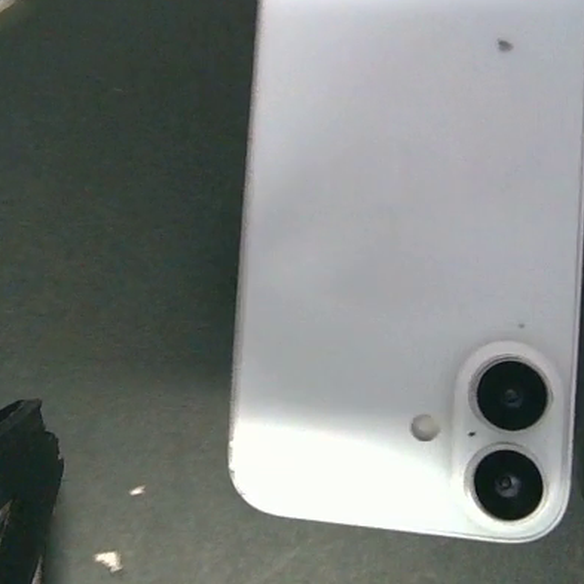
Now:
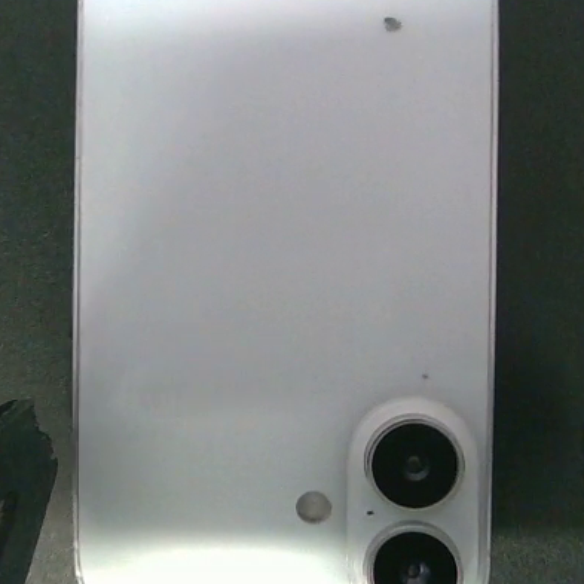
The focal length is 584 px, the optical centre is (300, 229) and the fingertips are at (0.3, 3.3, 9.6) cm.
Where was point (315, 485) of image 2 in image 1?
[428, 407]
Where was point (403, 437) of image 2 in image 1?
[502, 374]
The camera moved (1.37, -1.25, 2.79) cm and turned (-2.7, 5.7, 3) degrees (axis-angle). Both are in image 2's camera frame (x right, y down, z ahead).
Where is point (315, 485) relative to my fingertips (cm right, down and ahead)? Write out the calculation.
In image 1: (428, 407)
Lens distortion: small
Corrected for the turn = (428, 407) rotated by (2.7, -5.7, -3) degrees = (375, 369)
Disparity in y = 369 - 485 = -116 px
Pixels from centre = 369 - 229 = 140 px
Depth = (focal length * move down - pixels from centre * move ahead) / disparity = (584 * (-1.25) - 140 * 2.79) / (-116) = (-730 - 390.6) / (-116) = -1120.6 / (-116) = 9.7 cm
Right of the camera = (x - centre x) * depth / focal length = (315 - 300) * 9.7 / 584 = 0.2 cm
Down from the camera = (y - centre y) * depth / focal length = (485 - 229) * 9.7 / 584 = 4.3 cm
Offset = (right, down, depth) - fingertips = (0.2, 4.3, 9.7) - (0.3, 3.3, 9.6) = (-0.1, 1.0, 0.1) cm
Between the fingers? yes
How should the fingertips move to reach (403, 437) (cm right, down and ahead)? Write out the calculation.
In image 1: (502, 374)
Lens distortion: small
Corrected for the turn = (502, 374) rotated by (2.7, -5.7, -3) degrees = (444, 333)
Disparity in y = 333 - 437 = -104 px
Pixels from centre = 333 - 229 = 104 px
Depth = (focal length * move down - pixels from centre * move ahead) / disparity = (584 * (-1.25) - 104 * 2.79) / (-104) = (-730 - 290.16) / (-104) = -1020.16 / (-104) = 9.8 cm
Right of the camera = (x - centre x) * depth / focal length = (403 - 300) * 9.8 / 584 = 1.7 cm
Down from the camera = (y - centre y) * depth / focal length = (437 - 229) * 9.8 / 584 = 3.5 cm
Offset = (right, down, depth) - fingertips = (1.7, 3.5, 9.8) - (0.3, 3.3, 9.6) = (1.4, 0.2, 0.2) cm
Between the fingers? yes
